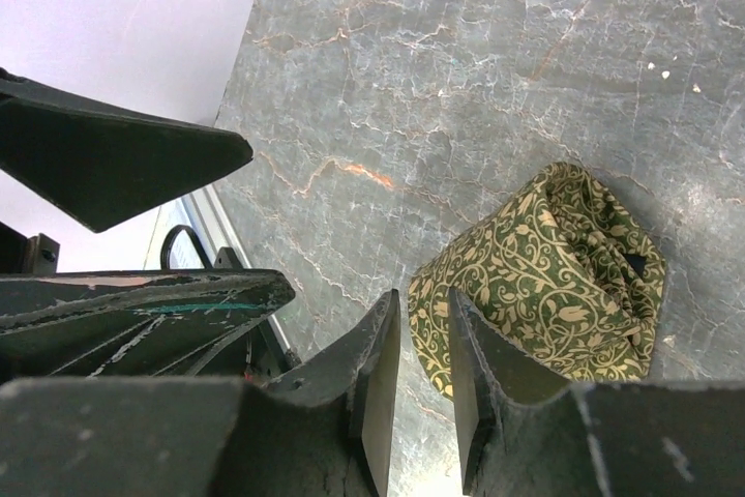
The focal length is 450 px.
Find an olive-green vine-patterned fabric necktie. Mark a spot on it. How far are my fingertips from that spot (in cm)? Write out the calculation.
Where the fingertips would meet: at (423, 300), depth ≈ 15.0 cm
Olive-green vine-patterned fabric necktie: at (557, 264), depth ≈ 12.6 cm
Ahead = object depth − fingertip depth = 12.6 − 15.0 = -2.4 cm
Right of the fingertips ≈ 3.8 cm
Down from the fingertips ≈ -1.3 cm
Total distance = √(ahead² + right² + down²) = √((-2.4)² + 3.8² + (-1.3)²) = 4.7 cm
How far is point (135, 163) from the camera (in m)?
0.177
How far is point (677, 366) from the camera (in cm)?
16.9
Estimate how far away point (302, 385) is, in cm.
7.3
